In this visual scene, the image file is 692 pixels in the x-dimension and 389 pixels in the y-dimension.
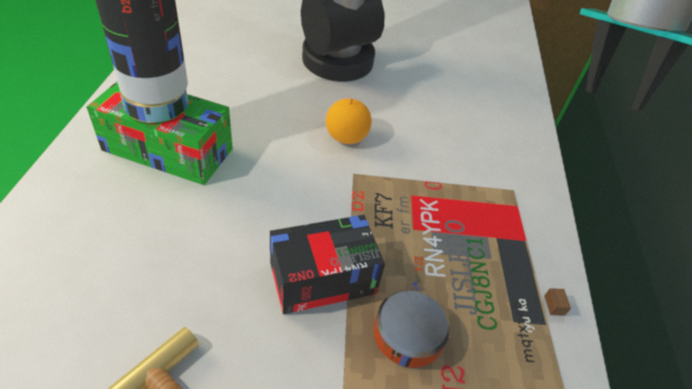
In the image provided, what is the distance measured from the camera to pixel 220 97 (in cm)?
86.7

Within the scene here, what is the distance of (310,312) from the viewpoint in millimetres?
606

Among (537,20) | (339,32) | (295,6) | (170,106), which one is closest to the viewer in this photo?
(170,106)

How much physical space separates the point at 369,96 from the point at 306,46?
15.3cm

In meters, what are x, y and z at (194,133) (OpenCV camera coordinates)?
(-0.204, -0.083, 0.676)

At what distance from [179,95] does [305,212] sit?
0.232 metres

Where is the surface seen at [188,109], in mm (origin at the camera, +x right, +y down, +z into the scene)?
(-222, -120, 709)

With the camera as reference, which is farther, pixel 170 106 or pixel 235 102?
pixel 235 102

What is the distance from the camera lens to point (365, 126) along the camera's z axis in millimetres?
783

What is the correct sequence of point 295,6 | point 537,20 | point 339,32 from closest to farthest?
point 339,32 < point 295,6 < point 537,20

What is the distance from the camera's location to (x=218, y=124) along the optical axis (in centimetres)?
70.9

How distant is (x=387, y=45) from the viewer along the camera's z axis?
1.039 meters

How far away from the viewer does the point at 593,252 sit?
1.267 metres

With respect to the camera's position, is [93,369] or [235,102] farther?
[235,102]

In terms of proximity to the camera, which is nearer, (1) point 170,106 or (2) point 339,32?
(1) point 170,106

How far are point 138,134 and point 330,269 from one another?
0.341 m

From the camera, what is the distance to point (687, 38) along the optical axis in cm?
44.8

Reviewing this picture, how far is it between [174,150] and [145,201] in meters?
0.082

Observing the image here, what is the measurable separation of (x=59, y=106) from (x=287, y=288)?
167.0 cm

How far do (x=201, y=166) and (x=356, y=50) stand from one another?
1.294 ft

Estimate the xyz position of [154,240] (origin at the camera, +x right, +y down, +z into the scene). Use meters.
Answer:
(-0.249, 0.060, 0.654)

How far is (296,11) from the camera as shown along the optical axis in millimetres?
1094

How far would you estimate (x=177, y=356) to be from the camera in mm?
533
